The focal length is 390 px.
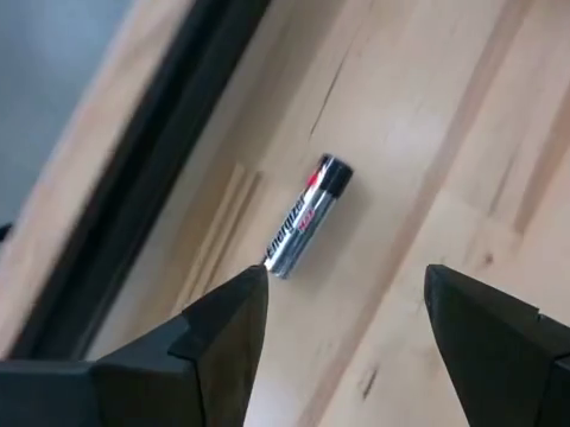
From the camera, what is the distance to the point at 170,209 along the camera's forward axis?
0.151 metres

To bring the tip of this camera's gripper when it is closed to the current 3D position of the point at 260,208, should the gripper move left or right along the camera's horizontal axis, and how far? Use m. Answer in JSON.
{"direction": "left", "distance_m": 0.029}

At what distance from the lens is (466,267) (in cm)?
15.5

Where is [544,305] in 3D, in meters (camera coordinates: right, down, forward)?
(0.112, 0.040, 0.156)

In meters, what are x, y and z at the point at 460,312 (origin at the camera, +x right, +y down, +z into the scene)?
(0.039, 0.022, 0.083)

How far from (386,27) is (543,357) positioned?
0.443ft

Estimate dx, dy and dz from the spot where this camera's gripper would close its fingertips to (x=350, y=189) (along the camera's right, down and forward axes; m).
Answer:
(0.007, -0.030, 0.045)

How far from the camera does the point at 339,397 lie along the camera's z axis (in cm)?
15.6

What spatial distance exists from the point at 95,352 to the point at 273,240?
8.1 cm

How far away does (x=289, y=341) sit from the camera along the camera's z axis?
0.154 m

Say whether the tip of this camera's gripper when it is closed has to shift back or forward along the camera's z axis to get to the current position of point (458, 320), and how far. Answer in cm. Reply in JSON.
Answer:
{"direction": "back", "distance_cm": 2.4}

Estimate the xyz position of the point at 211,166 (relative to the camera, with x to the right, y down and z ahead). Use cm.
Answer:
(-2.8, -1.8, 15.1)

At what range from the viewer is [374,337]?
0.155 metres

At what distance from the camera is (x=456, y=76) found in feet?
0.499

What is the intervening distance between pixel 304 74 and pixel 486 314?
0.113m

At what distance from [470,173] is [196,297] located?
122mm

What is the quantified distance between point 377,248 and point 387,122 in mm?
51

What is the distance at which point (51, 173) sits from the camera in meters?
0.140

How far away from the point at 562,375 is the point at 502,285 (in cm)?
11.5

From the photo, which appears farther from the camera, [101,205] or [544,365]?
[101,205]

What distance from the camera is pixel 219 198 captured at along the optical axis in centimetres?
15.2

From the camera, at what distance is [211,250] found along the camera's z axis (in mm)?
153

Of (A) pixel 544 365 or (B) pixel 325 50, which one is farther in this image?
(B) pixel 325 50

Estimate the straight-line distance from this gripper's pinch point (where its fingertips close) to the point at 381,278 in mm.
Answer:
51
